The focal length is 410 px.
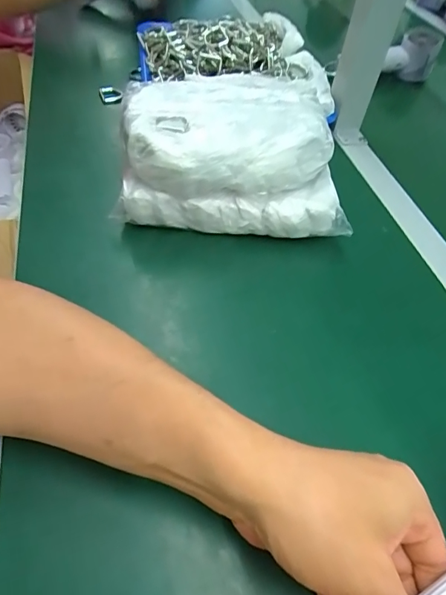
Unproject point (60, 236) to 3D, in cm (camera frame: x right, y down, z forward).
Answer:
(-16.9, -6.3, 42.8)

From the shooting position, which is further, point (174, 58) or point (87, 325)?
point (174, 58)

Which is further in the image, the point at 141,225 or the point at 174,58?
the point at 174,58

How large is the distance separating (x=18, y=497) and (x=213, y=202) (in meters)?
0.285

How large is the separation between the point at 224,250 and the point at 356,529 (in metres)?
0.284

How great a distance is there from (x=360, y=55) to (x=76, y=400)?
0.503 meters

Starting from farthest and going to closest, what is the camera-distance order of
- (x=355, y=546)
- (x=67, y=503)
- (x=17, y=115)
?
(x=17, y=115), (x=67, y=503), (x=355, y=546)

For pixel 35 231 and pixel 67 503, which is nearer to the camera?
pixel 67 503

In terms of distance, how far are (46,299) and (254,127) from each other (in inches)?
9.30

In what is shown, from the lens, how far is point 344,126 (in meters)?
0.549

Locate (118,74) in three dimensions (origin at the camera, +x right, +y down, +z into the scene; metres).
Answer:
(-0.177, -0.376, 0.693)

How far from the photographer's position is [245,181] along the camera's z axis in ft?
1.220

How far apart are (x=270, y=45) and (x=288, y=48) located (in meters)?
0.031

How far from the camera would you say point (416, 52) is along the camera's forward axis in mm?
671

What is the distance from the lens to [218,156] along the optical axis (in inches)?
14.15

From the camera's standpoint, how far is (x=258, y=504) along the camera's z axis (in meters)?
0.195

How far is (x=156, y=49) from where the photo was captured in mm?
579

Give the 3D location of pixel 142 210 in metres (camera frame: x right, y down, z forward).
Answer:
(-0.076, -0.083, 0.392)

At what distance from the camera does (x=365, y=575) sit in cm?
17.6

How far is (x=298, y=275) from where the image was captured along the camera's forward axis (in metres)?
0.419

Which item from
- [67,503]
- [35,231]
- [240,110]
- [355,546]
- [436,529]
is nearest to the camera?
[355,546]

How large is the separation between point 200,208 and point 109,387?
0.221m

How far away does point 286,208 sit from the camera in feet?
1.302
